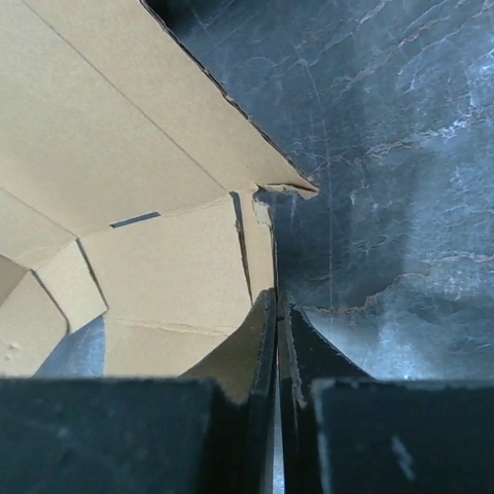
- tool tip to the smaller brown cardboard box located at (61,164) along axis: 8.2 centimeters
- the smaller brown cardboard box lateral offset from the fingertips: 10.3 centimeters to the left
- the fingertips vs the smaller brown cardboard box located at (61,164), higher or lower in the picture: lower
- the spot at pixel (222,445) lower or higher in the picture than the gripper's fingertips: lower
